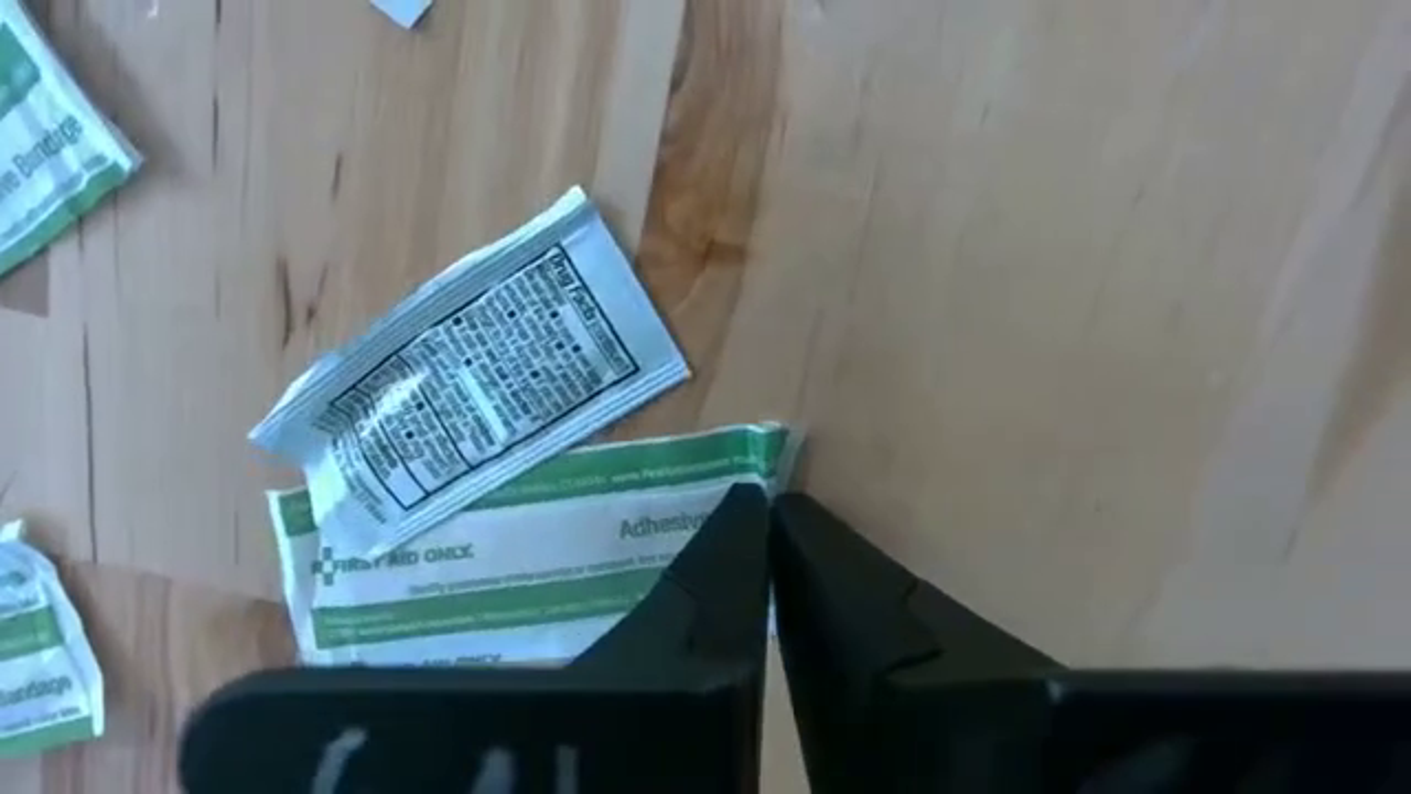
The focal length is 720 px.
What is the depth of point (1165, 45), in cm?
8.6
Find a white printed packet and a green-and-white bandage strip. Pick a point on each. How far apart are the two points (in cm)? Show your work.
White printed packet: pixel (477, 378), depth ≈ 10.0 cm
Green-and-white bandage strip: pixel (530, 561), depth ≈ 10.4 cm
Gap in the image plane ≈ 2.7 cm
Depth gap = 10.4 - 10.0 = 0.4 cm
Distance = √(gap in the image plane² + depth gap²) = √(2.7² + 0.4²) = 2.7 cm
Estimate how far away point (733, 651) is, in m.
0.06
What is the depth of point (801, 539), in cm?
8.6
